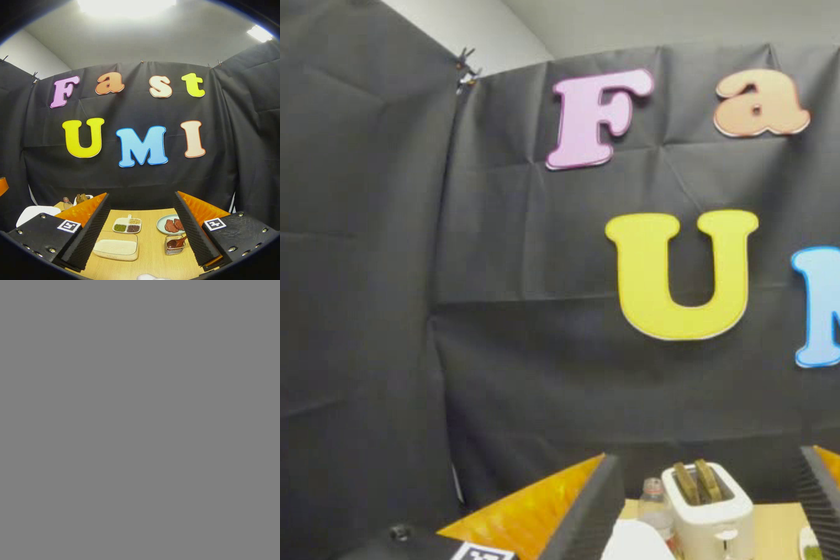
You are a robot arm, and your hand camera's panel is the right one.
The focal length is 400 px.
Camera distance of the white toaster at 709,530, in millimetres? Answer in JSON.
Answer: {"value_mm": 493}
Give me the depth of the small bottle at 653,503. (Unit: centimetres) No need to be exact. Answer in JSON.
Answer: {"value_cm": 57}
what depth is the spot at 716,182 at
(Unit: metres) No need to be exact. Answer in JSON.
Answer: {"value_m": 0.87}
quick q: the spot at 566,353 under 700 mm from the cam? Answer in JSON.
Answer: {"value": false}
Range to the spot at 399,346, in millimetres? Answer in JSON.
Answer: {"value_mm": 974}
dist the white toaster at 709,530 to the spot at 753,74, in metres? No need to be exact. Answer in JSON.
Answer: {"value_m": 1.22}
